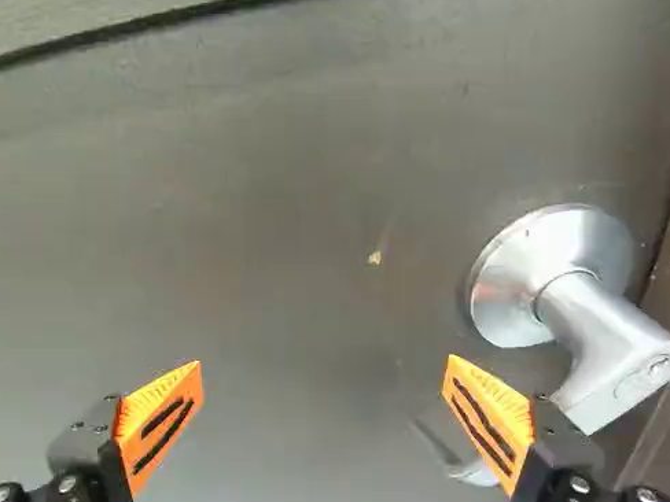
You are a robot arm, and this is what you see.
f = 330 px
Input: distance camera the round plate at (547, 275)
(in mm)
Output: 167 millimetres.
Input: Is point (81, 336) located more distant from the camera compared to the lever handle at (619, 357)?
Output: Yes.
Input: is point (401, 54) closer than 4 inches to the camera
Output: No.
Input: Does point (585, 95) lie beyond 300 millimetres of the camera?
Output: No.
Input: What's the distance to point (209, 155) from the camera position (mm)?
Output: 147 millimetres.
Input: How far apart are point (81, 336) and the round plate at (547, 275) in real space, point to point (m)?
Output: 0.249 metres.
